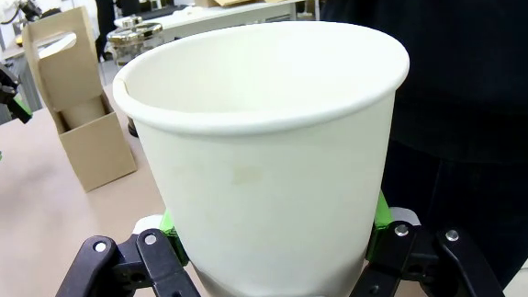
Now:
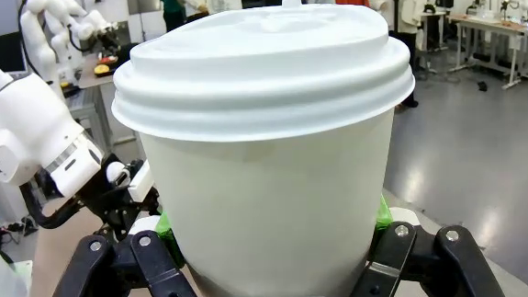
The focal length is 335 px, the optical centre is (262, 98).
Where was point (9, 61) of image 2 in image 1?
out of view
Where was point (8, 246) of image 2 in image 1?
out of view
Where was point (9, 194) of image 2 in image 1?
out of view
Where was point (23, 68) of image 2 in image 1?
out of view
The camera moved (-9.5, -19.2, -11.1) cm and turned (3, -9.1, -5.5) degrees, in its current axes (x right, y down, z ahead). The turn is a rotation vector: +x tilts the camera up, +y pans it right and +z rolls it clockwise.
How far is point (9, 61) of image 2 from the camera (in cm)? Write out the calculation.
In image 1: out of view, so can't triangulate
Depth by eye ≈ 227.5 cm
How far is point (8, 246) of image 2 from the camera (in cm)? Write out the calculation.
In image 1: out of view, so can't triangulate
Depth by eye ≈ 188.9 cm
